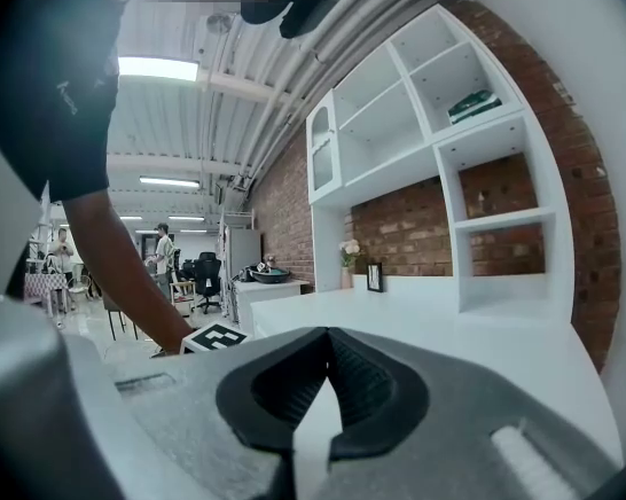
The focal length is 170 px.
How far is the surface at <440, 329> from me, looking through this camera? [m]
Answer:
The depth of the surface at <440, 329> is 0.34 m.
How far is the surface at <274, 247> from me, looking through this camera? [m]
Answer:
The depth of the surface at <274, 247> is 2.60 m.
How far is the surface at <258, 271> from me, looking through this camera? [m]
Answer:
The depth of the surface at <258, 271> is 1.83 m.
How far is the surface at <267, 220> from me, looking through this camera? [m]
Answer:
The depth of the surface at <267, 220> is 2.87 m.
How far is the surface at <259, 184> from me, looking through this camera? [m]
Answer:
The depth of the surface at <259, 184> is 3.39 m.
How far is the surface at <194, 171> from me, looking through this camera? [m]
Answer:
The depth of the surface at <194, 171> is 3.00 m.
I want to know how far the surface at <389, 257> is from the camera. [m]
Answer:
The depth at the surface at <389, 257> is 0.91 m.
